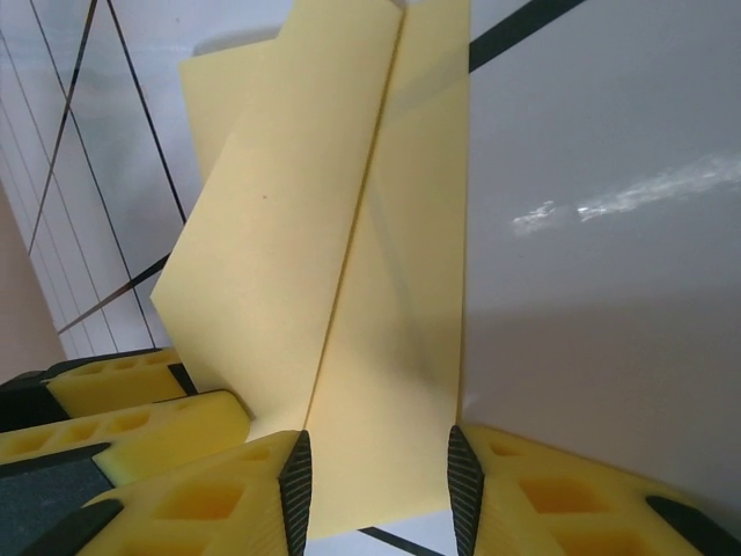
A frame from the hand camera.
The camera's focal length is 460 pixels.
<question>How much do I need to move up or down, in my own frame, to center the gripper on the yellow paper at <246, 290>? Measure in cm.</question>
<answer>1.7 cm up in the tool frame.</answer>
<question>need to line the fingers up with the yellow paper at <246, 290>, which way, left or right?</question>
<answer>I'm going with left.</answer>
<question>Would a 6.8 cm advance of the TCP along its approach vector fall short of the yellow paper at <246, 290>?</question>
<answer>No</answer>
